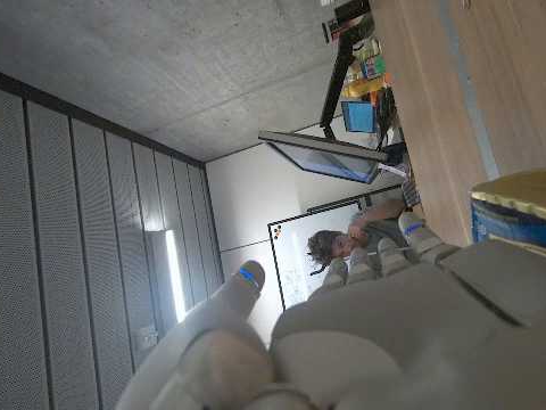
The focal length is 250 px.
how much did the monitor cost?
can't tell from the photo
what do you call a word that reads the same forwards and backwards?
it's called a palindrome.
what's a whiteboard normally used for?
writing and drawing with markers
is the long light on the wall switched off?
no, the long light is on.
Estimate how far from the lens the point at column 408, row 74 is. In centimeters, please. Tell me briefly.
It's roughly 38 cm from the lens.
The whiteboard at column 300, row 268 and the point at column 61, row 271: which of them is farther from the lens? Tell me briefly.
Farther: the whiteboard at column 300, row 268
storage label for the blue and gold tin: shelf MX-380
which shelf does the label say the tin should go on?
the label says it goes on shelf MX-380.
